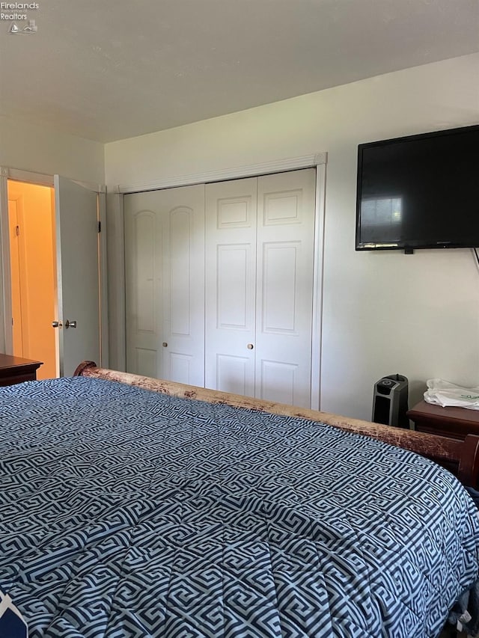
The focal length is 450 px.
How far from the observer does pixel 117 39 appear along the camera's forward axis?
2.12 meters

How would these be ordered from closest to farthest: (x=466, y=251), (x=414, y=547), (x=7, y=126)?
1. (x=414, y=547)
2. (x=466, y=251)
3. (x=7, y=126)

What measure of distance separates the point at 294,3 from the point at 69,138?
7.96 feet

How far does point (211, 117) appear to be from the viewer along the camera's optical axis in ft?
10.7

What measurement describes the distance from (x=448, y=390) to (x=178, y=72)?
2.21m

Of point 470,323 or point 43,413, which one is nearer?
point 43,413

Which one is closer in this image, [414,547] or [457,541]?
[414,547]

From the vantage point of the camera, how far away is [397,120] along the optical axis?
2490 millimetres

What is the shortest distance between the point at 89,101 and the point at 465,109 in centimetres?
224

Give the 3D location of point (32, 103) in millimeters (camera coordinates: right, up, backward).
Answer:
(-1376, 1433, -2988)

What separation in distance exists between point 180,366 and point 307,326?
48.1 inches

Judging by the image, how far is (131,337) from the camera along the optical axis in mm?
4008

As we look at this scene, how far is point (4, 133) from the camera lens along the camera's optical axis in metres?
3.22

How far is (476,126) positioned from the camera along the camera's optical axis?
215 cm

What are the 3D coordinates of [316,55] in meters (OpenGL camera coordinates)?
(0.39, 1.34, -2.28)

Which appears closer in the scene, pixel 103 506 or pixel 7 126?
pixel 103 506

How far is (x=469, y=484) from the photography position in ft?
4.24

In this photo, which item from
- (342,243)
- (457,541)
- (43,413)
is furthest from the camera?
(342,243)

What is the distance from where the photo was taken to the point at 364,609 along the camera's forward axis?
0.75 metres

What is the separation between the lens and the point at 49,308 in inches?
191

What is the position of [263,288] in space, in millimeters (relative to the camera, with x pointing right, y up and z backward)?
(165, 215, -3145)

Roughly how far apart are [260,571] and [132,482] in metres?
0.45

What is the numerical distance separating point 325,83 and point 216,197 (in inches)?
43.1
